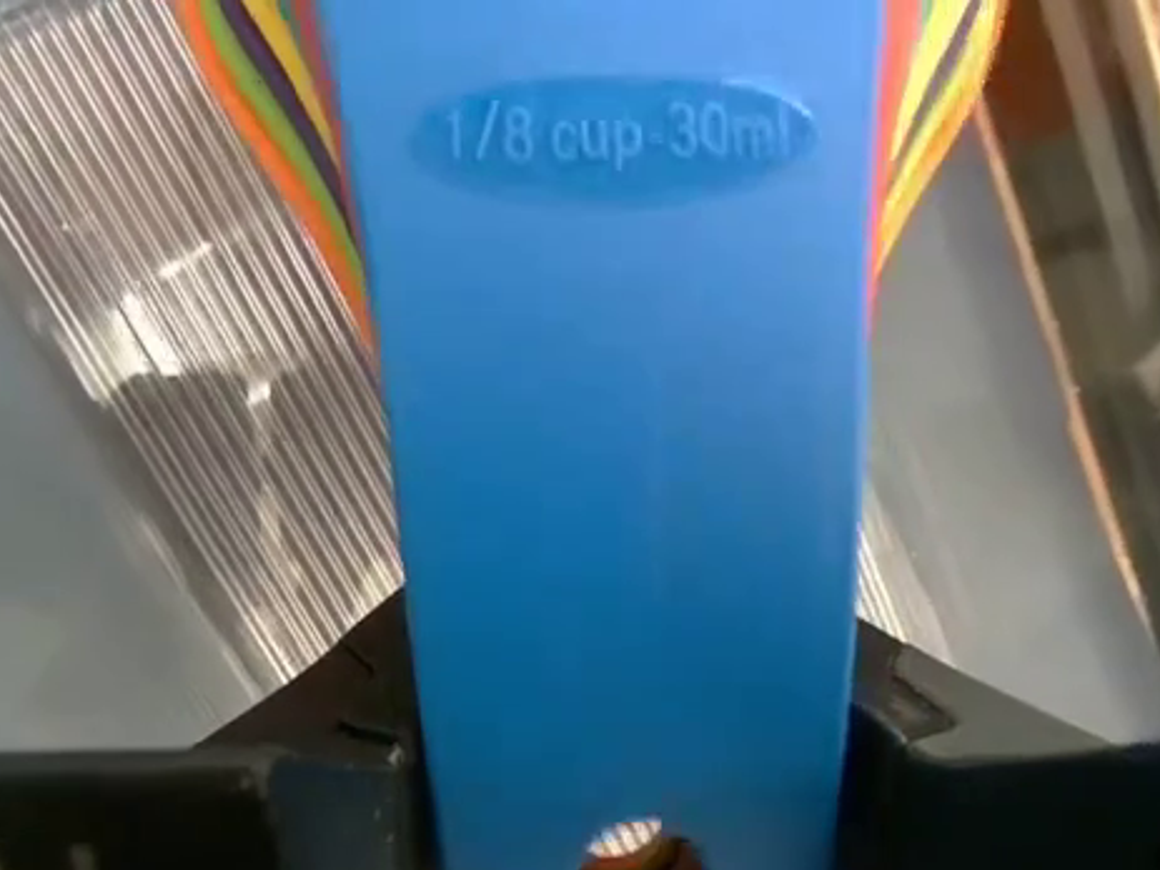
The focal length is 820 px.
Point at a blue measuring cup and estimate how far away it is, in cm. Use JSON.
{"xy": [620, 379], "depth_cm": 5.6}
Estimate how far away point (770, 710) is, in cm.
6.2
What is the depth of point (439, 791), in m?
0.064
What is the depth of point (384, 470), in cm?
16.5
